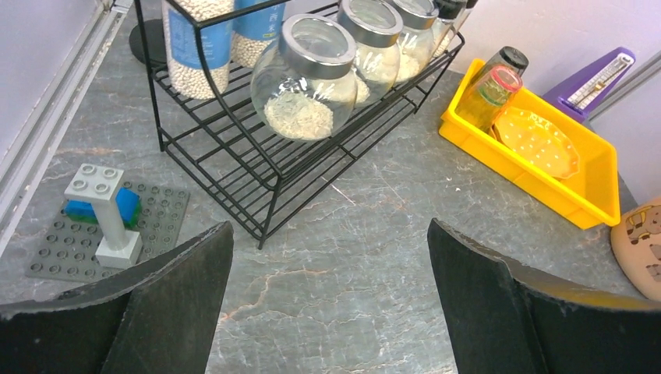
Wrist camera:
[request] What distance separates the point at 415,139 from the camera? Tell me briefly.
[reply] Close to 0.636 meters.
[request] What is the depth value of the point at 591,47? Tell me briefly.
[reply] I'd estimate 0.776 meters.
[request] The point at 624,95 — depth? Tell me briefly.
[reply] Approximately 0.868 meters.
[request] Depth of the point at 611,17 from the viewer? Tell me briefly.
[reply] About 0.719 meters from the camera.
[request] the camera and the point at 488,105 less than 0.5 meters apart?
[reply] No.
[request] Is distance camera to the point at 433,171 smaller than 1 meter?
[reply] Yes.
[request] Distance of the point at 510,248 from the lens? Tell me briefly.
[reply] The depth is 0.569 meters.
